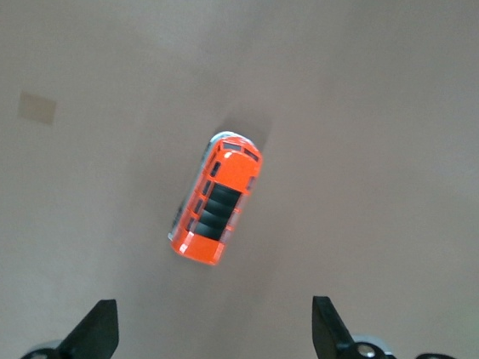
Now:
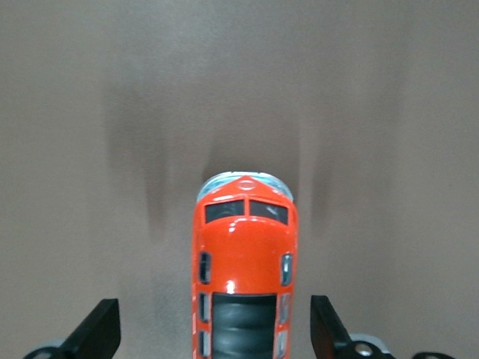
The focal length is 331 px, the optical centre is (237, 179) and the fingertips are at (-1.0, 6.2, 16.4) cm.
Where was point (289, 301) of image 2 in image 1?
[245, 199]
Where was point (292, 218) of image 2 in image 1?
[259, 162]
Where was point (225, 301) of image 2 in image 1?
[219, 188]
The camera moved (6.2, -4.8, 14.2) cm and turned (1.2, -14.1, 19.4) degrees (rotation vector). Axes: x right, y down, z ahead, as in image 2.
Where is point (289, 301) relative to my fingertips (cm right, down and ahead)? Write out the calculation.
Same point in image 1: (245, 199)
Lens distortion: small
Corrected for the turn = (245, 199) rotated by (-1.2, 14.1, -19.4) degrees = (335, 189)
Parallax in y = 189 − 301 = -112 px
Pixels from centre = 189 − 179 = 10 px
Depth = (focal length × move down − pixels from centre × move ahead) ÷ parallax = (331 × (-4.8) − 10 × 14.2) ÷ (-112) = (-1588.8 − 142) ÷ (-112) = -1730.8 ÷ (-112) = 15.5 cm
Right of the camera = (x − centre x) × depth ÷ focal length = (289 − 237) × 15.5 ÷ 331 = 2.4 cm
Down from the camera = (y − centre y) × depth ÷ focal length = (301 − 179) × 15.5 ÷ 331 = 5.7 cm
Offset = (right, down, depth) − fingertips = (2.4, 5.7, 15.5) − (-1.0, 6.2, 16.4) = (3.4, -0.5, -0.9) cm
If I closed now, would that point be between the fingertips? maybe
